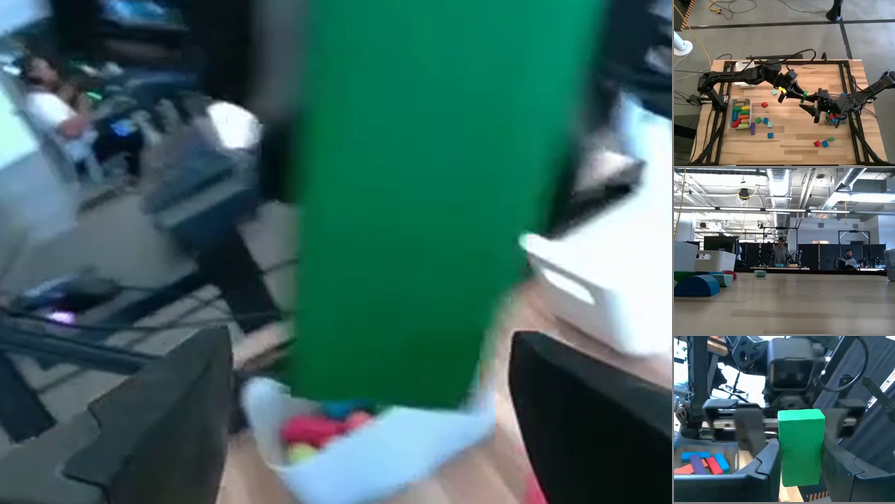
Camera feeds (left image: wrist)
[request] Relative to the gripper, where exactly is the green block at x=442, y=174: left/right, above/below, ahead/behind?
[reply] Right 0.2 in; up 1.4 in; back 0.7 in
